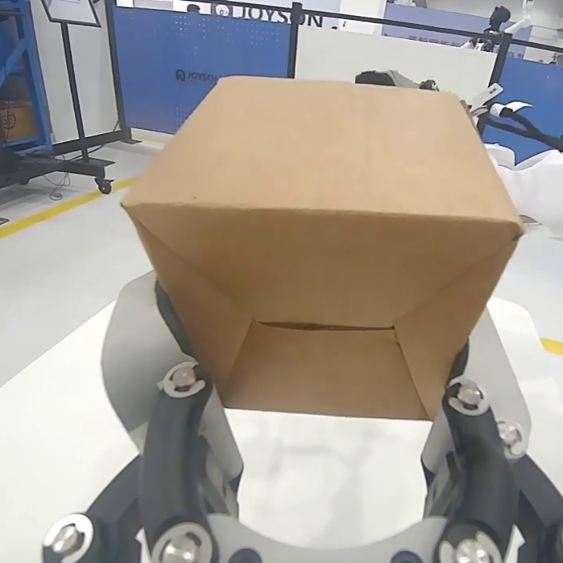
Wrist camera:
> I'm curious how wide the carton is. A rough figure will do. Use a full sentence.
A gripper closing on the carton needs an opening of about 8 centimeters.
